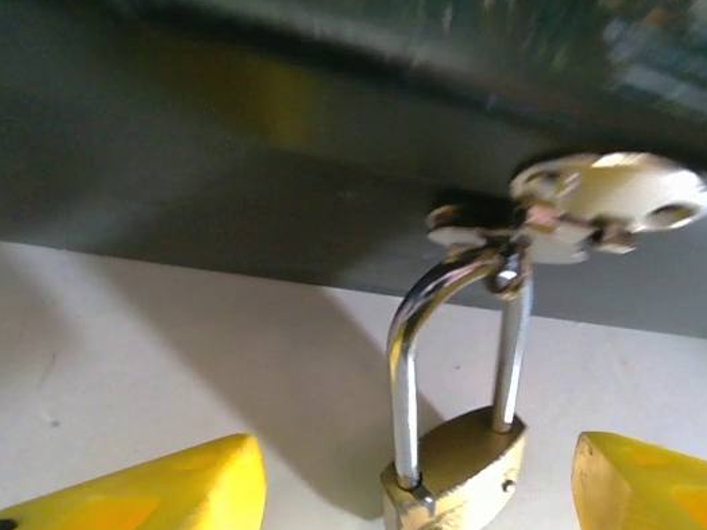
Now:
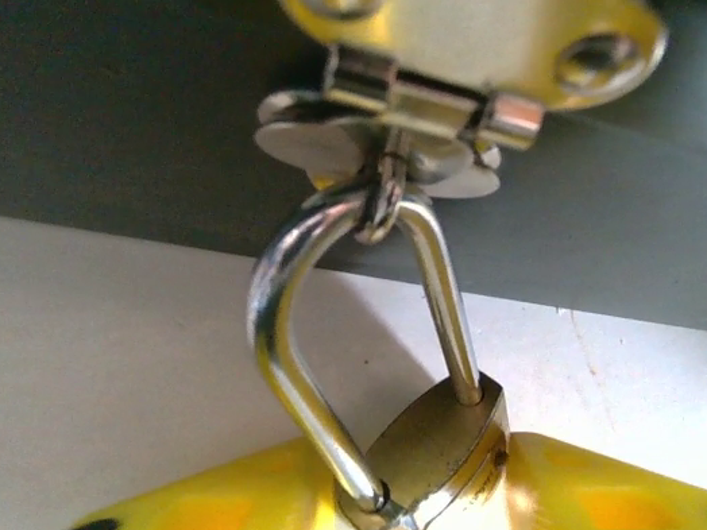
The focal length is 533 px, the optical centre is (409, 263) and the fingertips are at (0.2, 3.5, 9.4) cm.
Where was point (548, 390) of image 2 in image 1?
[592, 380]
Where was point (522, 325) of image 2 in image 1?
[565, 332]
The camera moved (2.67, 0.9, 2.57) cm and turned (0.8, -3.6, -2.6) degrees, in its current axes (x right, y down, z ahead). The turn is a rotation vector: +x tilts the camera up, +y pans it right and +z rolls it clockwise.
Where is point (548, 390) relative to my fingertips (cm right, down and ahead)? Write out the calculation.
Match in image 1: (592, 380)
Lens distortion: small
Corrected for the turn = (592, 380) rotated by (-0.8, 3.6, 2.6) degrees = (625, 400)
Shift in x = 625 - 548 = 77 px
Pixels from centre = 625 - 409 = 216 px
Depth = (focal length · move right - pixels from centre · move ahead) / shift = (533 · 2.67 - 216 · 2.57) / 77 = (1423.11 - 555.12) / 77 = 867.99 / 77 = 11.3 cm
Right of the camera = (x - centre x) · depth / focal length = (548 - 409) · 11.3 / 533 = 2.9 cm
Down from the camera = (y - centre y) · depth / focal length = (390 - 263) · 11.3 / 533 = 2.7 cm
From the fingertips = (right, down, depth) - fingertips = (2.9, 2.7, 11.3) - (0.2, 3.5, 9.4) = (2.7, -0.8, 1.9) cm
Between the fingers? no
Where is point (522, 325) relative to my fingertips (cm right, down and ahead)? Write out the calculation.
Match in image 1: (565, 332)
Lens distortion: small
Corrected for the turn = (565, 332) rotated by (-0.8, 3.6, 2.6) degrees = (599, 349)
Shift in x = 599 - 522 = 77 px
Pixels from centre = 599 - 409 = 190 px
Depth = (focal length · move right - pixels from centre · move ahead) / shift = (533 · 2.67 - 190 · 2.57) / 77 = (1423.11 - 488.3) / 77 = 934.81 / 77 = 12.1 cm
Right of the camera = (x - centre x) · depth / focal length = (522 - 409) · 12.1 / 533 = 2.6 cm
Down from the camera = (y - centre y) · depth / focal length = (325 - 263) · 12.1 / 533 = 1.4 cm
From the fingertips = (right, down, depth) - fingertips = (2.6, 1.4, 12.1) - (0.2, 3.5, 9.4) = (2.4, -2.1, 2.7) cm
Between the fingers? no
